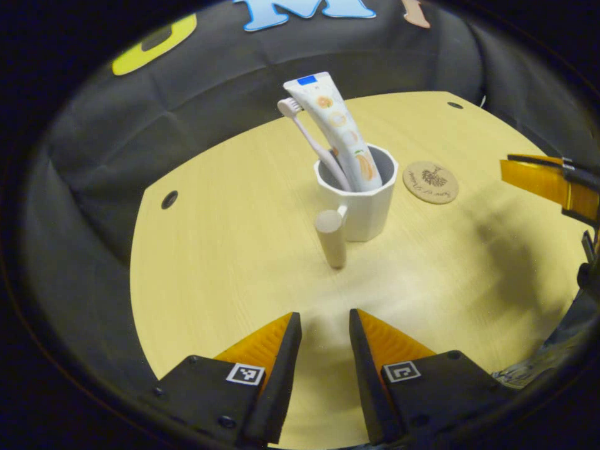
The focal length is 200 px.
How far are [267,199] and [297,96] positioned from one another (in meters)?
0.189

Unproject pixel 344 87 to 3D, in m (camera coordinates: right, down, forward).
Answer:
(0.110, -0.427, 0.411)

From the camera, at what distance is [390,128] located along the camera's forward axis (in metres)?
0.327

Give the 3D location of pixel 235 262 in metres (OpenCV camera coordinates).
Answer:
(-0.088, 0.056, 0.255)

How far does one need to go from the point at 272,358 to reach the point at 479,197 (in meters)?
0.333

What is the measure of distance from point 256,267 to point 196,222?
0.155 metres

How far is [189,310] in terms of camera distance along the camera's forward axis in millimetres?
233

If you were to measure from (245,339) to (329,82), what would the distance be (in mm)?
220

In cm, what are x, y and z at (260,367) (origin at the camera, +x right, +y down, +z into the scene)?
(-1.9, 7.1, 6.6)

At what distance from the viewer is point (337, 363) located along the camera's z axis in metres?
0.160

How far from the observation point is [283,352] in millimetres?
85

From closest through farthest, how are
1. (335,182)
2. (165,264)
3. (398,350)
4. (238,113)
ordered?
(398,350), (335,182), (165,264), (238,113)

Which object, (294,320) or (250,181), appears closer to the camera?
(294,320)

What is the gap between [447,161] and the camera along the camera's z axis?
250 millimetres

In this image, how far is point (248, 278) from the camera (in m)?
0.239

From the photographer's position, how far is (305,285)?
217 millimetres

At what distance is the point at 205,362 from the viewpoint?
0.206 ft

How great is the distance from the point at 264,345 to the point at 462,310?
21.4 cm

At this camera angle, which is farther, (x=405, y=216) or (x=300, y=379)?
(x=405, y=216)

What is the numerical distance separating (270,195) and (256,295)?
16.5 centimetres

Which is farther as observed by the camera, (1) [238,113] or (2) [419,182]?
(1) [238,113]

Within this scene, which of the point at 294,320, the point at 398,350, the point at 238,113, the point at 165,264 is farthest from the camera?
the point at 238,113

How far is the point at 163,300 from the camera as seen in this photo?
0.822 feet
